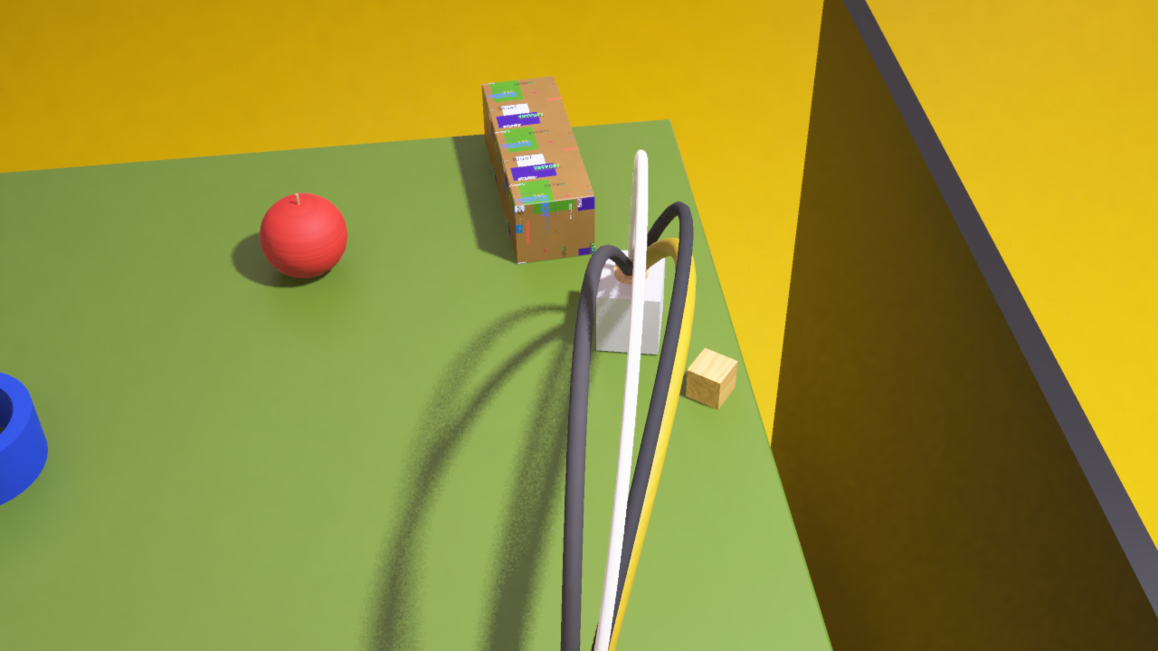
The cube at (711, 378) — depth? Roughly 1.146 meters.
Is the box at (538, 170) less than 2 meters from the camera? Yes.
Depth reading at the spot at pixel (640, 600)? Roughly 1.027 meters.
